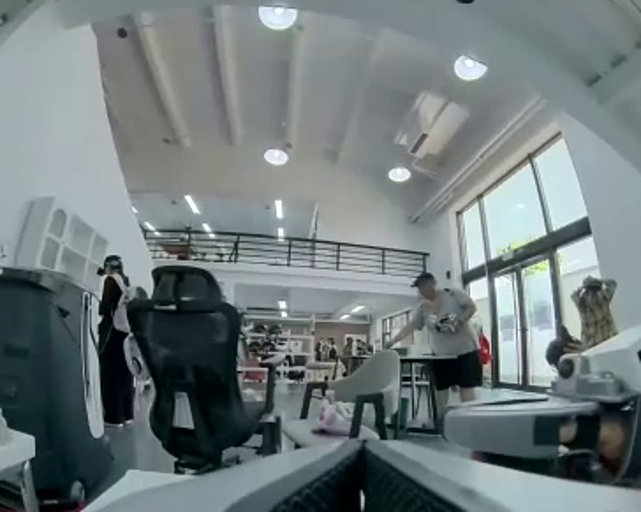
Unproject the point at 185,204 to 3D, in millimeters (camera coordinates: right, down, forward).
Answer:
(-3759, -1503, 7349)

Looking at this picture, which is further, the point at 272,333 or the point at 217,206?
the point at 217,206

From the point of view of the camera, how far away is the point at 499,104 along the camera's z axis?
164.80 inches

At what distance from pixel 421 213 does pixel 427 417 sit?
19.266ft

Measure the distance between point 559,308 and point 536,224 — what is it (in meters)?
1.623

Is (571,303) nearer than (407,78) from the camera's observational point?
Yes

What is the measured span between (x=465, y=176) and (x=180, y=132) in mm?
6843

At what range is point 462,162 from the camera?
5366mm

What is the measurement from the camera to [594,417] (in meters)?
0.093

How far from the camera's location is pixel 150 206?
23.711ft

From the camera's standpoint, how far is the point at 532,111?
354.7 centimetres

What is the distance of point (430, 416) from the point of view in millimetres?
2130

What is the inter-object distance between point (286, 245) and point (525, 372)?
19.467 feet

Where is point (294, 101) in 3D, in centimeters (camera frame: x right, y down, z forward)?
(-60.7, -334.2, 558.6)

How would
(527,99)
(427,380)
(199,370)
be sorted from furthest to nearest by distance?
(527,99)
(427,380)
(199,370)

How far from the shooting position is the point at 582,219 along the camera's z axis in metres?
2.954

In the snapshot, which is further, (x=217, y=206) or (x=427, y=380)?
(x=217, y=206)

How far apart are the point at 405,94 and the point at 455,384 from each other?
5.398 m

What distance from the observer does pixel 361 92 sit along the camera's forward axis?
5.144 m

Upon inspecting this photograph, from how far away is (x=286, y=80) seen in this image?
527.6 cm

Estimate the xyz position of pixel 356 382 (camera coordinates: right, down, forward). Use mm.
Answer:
(171, 636, 1223)

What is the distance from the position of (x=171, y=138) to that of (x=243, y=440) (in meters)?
7.756

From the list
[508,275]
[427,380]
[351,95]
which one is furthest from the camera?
[351,95]
